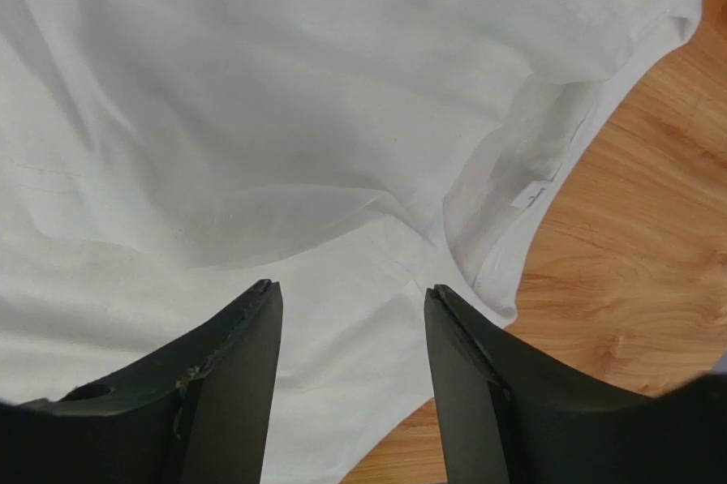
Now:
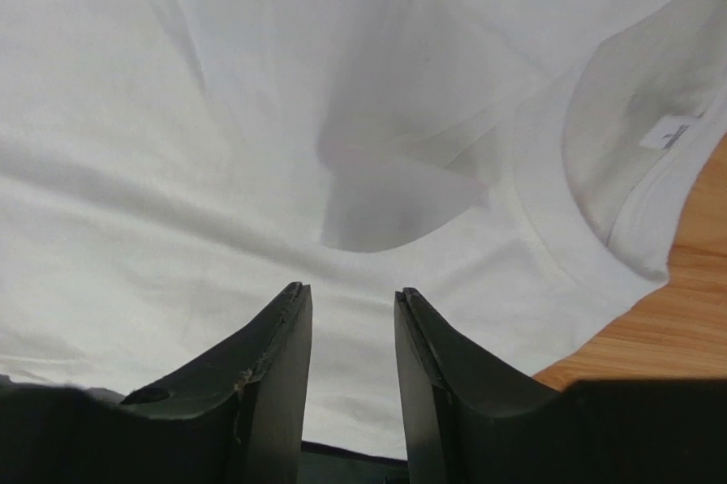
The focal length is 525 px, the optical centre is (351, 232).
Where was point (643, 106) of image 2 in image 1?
[506, 168]
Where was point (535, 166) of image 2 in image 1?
[419, 225]
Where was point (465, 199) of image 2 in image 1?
[356, 262]
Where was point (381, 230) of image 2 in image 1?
hidden
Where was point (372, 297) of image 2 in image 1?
hidden
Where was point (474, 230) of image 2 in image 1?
[362, 290]
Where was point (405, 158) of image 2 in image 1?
[301, 229]
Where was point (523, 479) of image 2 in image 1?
on the gripper
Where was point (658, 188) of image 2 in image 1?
[512, 234]
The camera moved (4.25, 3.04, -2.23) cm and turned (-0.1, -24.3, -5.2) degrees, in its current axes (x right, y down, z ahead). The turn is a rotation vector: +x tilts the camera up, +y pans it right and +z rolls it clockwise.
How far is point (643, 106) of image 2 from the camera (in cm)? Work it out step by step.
Same point in image 1: (506, 168)
Lens distortion: small
With the camera's turn undone = (506, 168) rotated by (0.1, 24.3, 5.2) degrees = (811, 180)
Parallax in x = 811 − 643 = 168 px
Pixels from centre = 811 − 351 = 460 px
Depth = (focal length × move right − pixels from centre × move ahead) / parallax = (525 × 4.25 − 460 × (-2.23)) / 168 = (2231.25 − (-1025.8)) / 168 = 3257.05 / 168 = 19.4 cm
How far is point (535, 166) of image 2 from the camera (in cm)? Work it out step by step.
Same point in image 1: (419, 225)
Lens distortion: small
With the camera's turn undone = (419, 225) rotated by (0.1, 24.3, 5.2) degrees = (675, 241)
Parallax in x = 675 − 535 = 140 px
Pixels from centre = 675 − 351 = 324 px
Depth = (focal length × move right − pixels from centre × move ahead) / parallax = (525 × 4.25 − 324 × (-2.23)) / 140 = (2231.25 − (-722.52)) / 140 = 2953.77 / 140 = 21.1 cm
